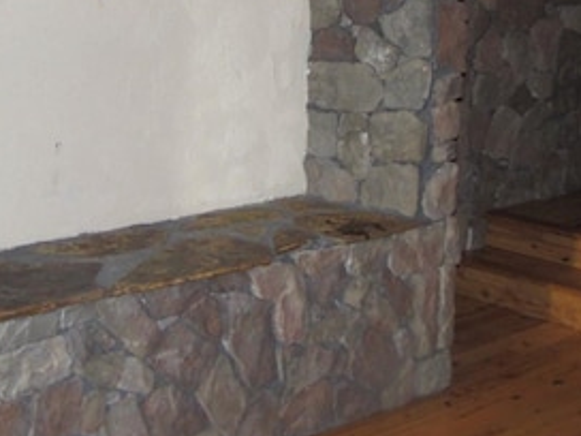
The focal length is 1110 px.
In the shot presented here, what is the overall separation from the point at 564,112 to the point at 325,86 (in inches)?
80.1

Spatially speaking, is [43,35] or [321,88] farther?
[321,88]

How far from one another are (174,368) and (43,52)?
103cm

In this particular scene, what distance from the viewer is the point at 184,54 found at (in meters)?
3.69

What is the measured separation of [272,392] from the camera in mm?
3390

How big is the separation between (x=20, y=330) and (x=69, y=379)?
209 millimetres

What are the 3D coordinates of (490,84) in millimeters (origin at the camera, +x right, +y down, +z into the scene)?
(932, -623, 5155)

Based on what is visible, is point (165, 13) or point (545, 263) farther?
point (545, 263)

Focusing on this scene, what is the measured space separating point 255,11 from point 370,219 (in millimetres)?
825

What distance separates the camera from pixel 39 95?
132 inches

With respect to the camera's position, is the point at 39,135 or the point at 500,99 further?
the point at 500,99

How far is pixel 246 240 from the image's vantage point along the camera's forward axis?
3486 mm

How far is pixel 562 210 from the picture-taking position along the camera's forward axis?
530cm

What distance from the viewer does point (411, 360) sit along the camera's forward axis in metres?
3.80

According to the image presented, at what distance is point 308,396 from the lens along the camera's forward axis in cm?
350

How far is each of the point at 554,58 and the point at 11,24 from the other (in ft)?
9.98

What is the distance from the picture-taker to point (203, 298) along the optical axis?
3145 mm

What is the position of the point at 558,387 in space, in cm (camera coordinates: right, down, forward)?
(95, 60, 401)

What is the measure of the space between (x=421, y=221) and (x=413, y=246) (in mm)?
114

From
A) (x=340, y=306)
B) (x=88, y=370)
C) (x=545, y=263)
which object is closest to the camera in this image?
(x=88, y=370)

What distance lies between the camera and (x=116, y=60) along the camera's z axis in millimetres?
3513

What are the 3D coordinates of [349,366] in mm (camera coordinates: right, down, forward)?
(187, 469, 3602)

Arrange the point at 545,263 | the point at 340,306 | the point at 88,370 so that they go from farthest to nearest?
the point at 545,263, the point at 340,306, the point at 88,370
